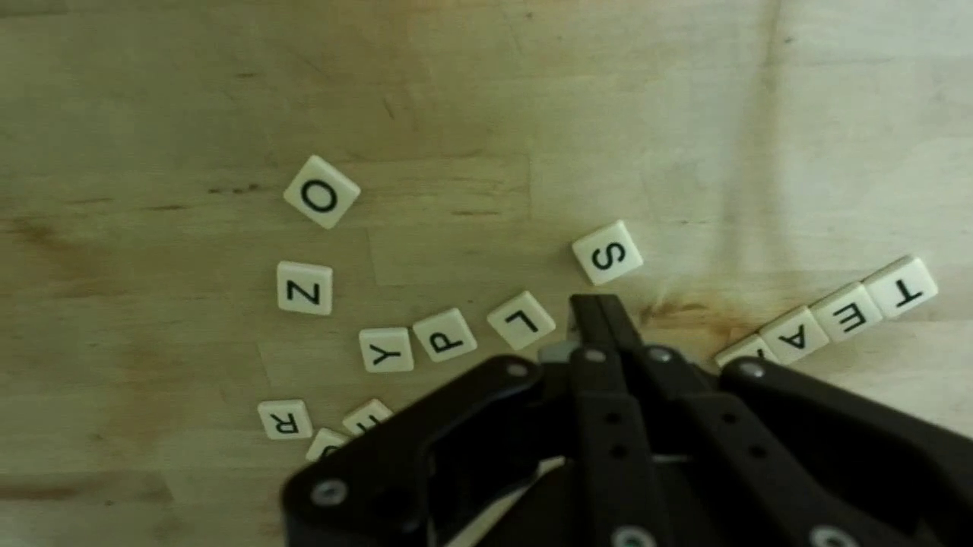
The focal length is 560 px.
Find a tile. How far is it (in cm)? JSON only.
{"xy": [521, 321], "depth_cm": 20.6}
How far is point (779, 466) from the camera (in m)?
0.08
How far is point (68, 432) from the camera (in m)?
0.24
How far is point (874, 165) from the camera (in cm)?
17.6
